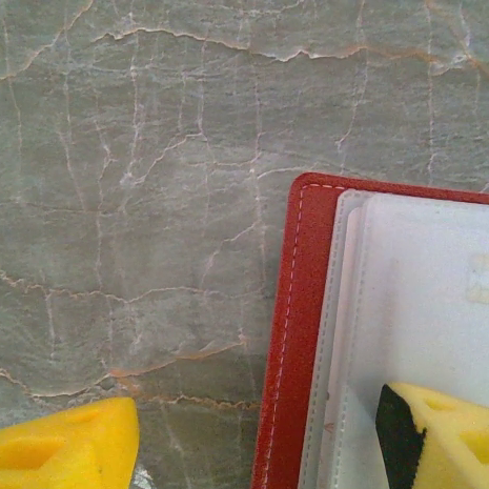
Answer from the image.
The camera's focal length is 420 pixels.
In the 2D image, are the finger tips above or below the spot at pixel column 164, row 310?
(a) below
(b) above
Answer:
(a)
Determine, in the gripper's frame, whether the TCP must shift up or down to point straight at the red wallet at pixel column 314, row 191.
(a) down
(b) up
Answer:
(b)
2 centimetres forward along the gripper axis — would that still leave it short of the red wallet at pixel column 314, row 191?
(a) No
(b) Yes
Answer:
(b)
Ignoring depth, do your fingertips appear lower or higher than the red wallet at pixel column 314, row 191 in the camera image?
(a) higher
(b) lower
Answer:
(b)
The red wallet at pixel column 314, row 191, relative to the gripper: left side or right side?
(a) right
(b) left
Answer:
(a)
